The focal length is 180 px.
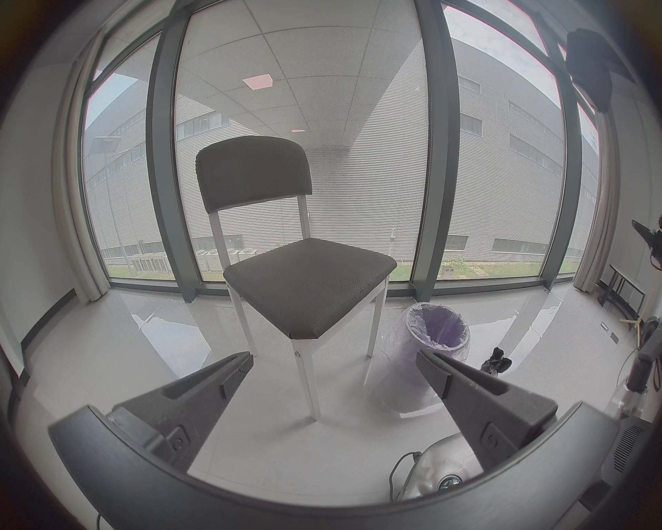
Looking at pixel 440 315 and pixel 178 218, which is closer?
pixel 440 315

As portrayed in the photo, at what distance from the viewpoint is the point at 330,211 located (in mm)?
898

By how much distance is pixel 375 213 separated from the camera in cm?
89.7

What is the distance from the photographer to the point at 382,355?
685 millimetres

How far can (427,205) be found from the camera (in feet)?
2.738

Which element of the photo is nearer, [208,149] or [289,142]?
[208,149]

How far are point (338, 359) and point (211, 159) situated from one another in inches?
31.62

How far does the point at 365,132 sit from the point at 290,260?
0.712 meters

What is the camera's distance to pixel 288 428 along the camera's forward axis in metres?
0.434

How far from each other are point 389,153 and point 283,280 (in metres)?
0.786

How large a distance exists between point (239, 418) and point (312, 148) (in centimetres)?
113.3

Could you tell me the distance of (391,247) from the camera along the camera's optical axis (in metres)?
0.980

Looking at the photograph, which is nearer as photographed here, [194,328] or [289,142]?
[289,142]

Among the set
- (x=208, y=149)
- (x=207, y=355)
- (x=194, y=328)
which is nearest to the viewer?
(x=208, y=149)

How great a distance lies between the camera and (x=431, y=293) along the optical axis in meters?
0.920

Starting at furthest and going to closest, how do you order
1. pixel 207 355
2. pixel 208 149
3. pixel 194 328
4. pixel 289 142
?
pixel 194 328 → pixel 207 355 → pixel 289 142 → pixel 208 149

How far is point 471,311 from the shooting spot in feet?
2.848

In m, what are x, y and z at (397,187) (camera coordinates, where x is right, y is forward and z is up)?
(0.337, 0.831, 0.400)

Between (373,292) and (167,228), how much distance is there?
43.72 inches

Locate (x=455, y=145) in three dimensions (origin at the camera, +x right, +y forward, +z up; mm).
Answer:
(545, 587, 530)

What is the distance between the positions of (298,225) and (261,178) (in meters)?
0.444

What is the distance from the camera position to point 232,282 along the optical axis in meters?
0.427

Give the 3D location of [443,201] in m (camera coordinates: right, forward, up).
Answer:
(0.510, 0.704, 0.294)
